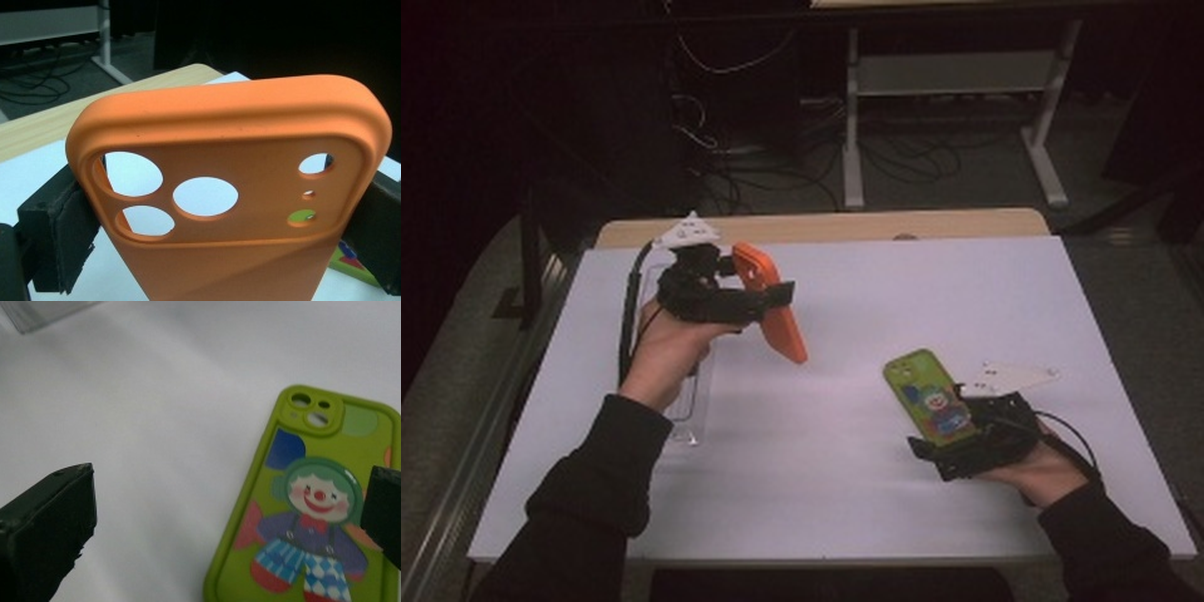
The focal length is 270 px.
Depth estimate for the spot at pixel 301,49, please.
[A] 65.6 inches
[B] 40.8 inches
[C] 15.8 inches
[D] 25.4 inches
B

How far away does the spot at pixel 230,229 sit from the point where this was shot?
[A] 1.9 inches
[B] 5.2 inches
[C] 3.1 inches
C

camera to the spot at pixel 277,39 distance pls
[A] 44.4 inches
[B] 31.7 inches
A

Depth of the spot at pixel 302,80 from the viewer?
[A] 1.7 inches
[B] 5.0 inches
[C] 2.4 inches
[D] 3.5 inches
C

